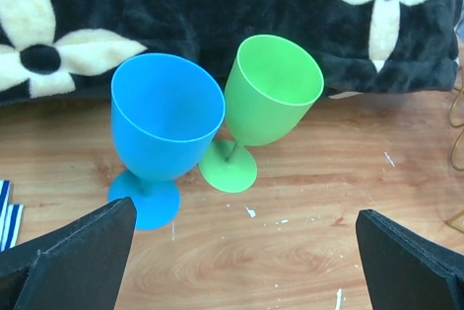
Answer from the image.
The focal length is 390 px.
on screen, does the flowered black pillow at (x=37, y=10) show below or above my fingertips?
above
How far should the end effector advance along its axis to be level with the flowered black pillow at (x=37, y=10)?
around 20.5 centimetres
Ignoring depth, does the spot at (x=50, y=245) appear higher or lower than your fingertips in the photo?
lower
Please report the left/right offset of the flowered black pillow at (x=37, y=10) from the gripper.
left by 17.1 centimetres
